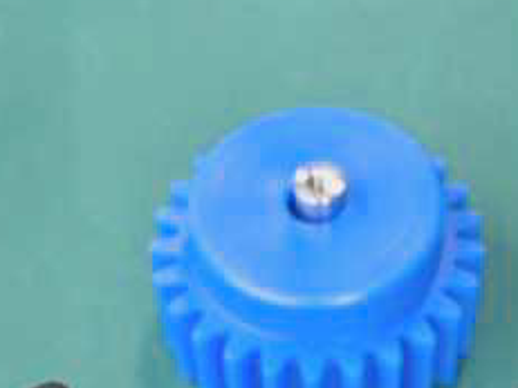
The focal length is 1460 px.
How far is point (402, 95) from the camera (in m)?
0.410
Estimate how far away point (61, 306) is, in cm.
37.3
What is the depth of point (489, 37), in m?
0.421
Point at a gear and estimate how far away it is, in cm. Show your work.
Pixel: (319, 252)
Opposite edges: (153, 275), (481, 275)
Size in the image = 481 - 153 = 328 px
True size ~ 7.6 cm
Depth = focal length * true size / size in the image = 1460 * 7.6 / 328 = 33.8 cm
